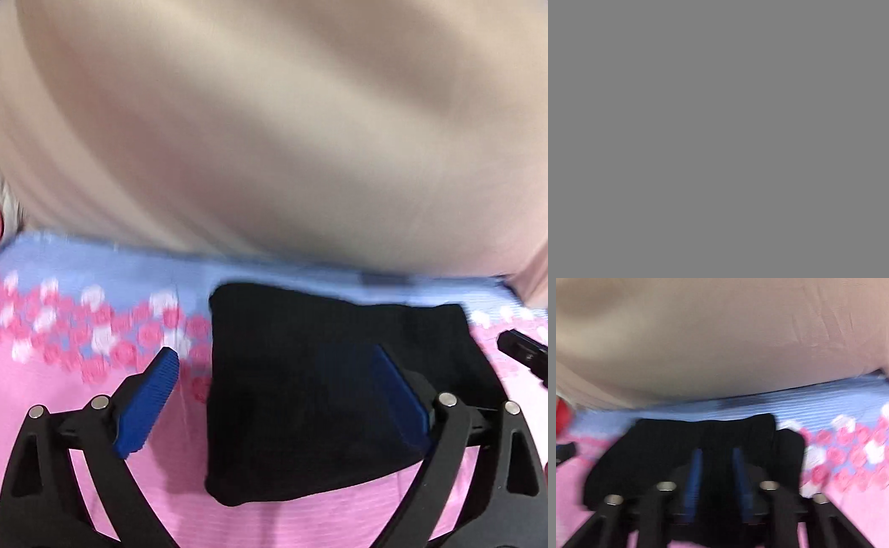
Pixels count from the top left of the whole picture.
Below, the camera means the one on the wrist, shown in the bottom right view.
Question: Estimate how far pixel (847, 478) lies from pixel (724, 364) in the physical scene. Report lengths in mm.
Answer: around 215 millimetres

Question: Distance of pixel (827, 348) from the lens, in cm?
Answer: around 16.4 centimetres

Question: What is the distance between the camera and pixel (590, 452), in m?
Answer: around 0.384 metres

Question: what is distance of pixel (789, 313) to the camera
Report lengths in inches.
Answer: around 5.4 inches

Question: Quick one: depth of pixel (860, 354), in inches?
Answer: around 6.5 inches

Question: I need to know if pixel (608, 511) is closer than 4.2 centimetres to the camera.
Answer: nope

